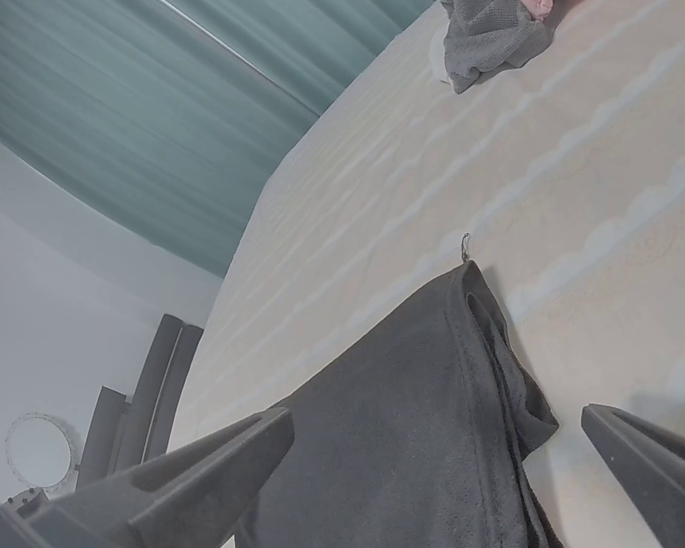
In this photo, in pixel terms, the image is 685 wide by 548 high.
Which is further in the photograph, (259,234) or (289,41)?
(289,41)

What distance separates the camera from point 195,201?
213.6 cm

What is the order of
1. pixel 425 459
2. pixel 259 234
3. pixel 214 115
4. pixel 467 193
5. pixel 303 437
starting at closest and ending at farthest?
1. pixel 425 459
2. pixel 467 193
3. pixel 303 437
4. pixel 259 234
5. pixel 214 115

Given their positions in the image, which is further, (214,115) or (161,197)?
(161,197)

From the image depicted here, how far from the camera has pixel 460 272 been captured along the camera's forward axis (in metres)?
0.169

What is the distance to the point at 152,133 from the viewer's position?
1748 millimetres

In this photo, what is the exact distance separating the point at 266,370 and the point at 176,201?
2.131 meters

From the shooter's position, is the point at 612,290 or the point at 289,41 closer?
the point at 612,290

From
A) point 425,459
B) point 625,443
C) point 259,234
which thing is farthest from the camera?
point 259,234

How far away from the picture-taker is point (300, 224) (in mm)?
587

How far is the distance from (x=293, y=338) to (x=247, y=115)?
5.286 feet

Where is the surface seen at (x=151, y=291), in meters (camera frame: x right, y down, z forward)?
(-1.433, 0.139, 2.304)

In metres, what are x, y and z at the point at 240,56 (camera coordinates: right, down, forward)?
(-0.550, -1.020, 1.366)

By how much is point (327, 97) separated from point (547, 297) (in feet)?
5.359

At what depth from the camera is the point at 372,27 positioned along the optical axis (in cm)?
119.7

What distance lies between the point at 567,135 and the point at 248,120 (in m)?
1.783

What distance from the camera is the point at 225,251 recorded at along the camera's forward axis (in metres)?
2.504

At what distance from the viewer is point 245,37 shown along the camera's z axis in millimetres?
1290

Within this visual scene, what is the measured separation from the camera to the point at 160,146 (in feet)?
5.950

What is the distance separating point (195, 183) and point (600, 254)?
7.437 feet

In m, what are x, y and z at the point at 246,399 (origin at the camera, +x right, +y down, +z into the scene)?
(-0.136, 0.169, 0.430)

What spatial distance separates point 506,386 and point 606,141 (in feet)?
0.505

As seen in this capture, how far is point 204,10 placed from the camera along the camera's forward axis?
119.3 cm
